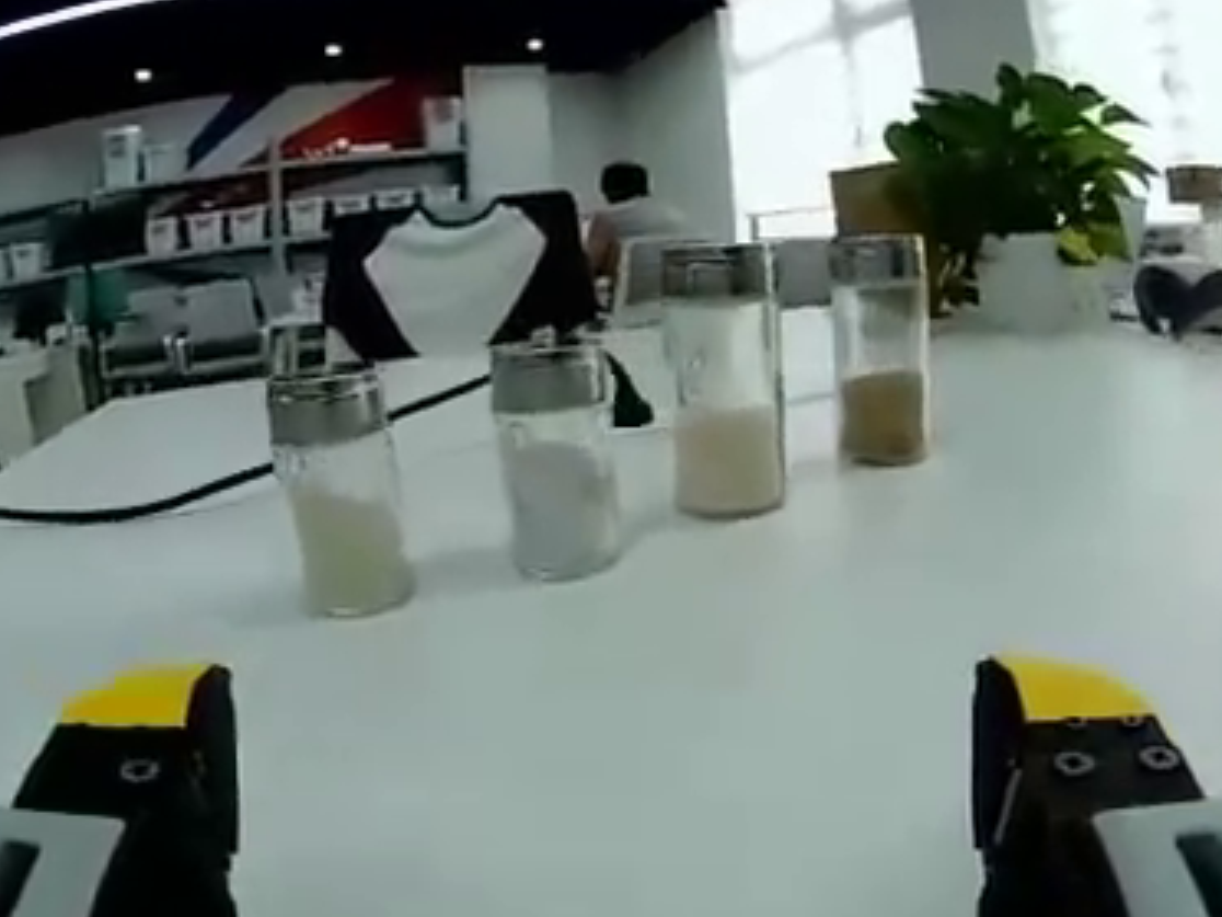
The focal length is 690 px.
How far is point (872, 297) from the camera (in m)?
0.333
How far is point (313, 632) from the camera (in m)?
0.214
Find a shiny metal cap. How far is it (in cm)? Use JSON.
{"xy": [694, 267], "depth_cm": 28.5}
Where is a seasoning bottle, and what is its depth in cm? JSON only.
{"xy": [330, 432], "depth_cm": 21.7}
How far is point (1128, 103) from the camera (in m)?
1.775
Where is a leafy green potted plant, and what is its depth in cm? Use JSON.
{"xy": [1023, 179], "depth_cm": 73.4}
